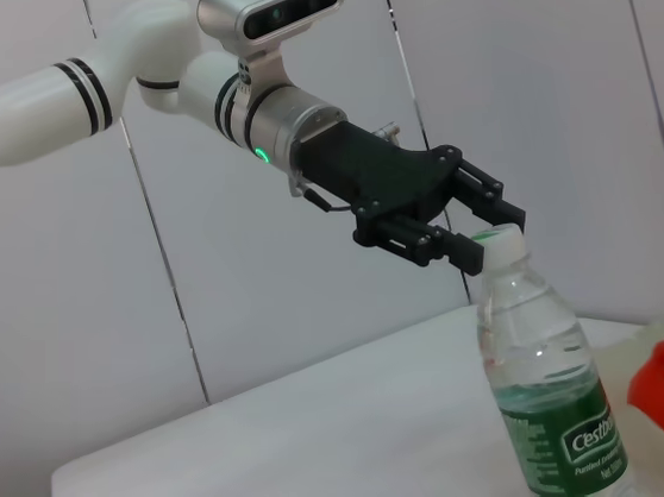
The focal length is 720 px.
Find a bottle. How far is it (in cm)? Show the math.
Pixel: (545, 383)
Opposite edges: (487, 381), (588, 345)
Apparent size = √((588 − 487)² + (381 − 345)²) = 107 px
Actual size ≈ 6.1 cm
Distance = focal length × actual size ÷ apparent size = 720 × 6.1 ÷ 107 = 41.0 cm
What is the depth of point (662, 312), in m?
0.756
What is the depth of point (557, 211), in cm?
84.8
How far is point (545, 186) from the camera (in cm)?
85.3
